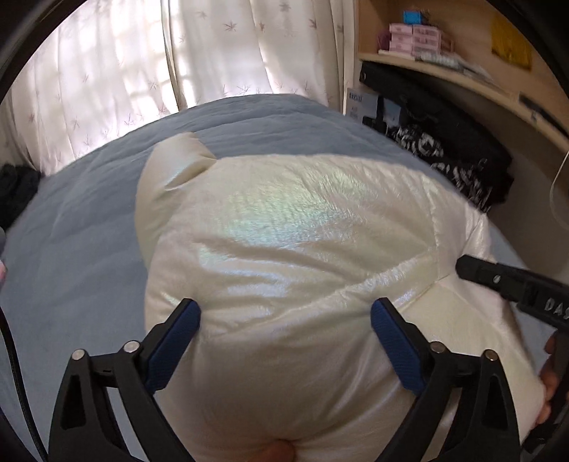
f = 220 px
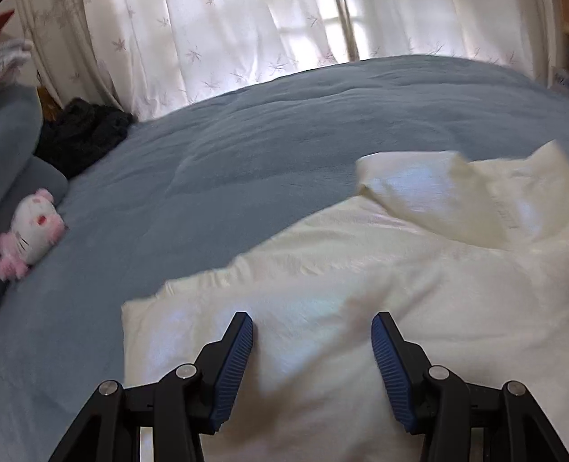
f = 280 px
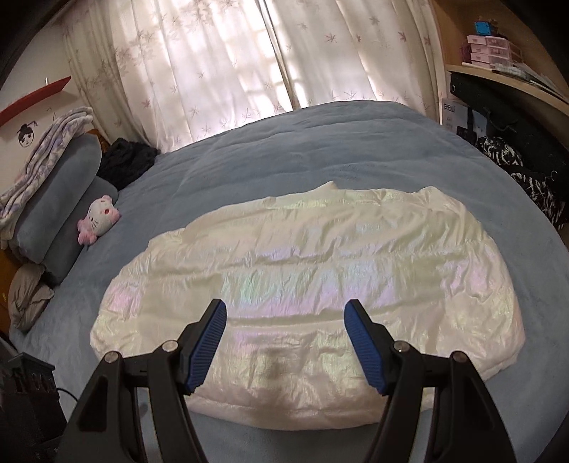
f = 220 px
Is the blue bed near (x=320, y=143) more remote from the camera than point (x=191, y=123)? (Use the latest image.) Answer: nope
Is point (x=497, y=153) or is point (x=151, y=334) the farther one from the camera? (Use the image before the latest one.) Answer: point (x=497, y=153)
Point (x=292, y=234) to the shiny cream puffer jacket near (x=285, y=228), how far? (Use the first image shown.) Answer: 0.2 inches
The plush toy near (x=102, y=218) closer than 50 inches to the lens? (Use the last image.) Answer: yep
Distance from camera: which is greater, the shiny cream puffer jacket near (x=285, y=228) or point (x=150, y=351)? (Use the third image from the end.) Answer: the shiny cream puffer jacket near (x=285, y=228)
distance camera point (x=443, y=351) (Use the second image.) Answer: 3.7 inches
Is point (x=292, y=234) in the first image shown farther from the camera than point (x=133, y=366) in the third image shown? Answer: yep
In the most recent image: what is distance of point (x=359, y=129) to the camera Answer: 24.0 inches
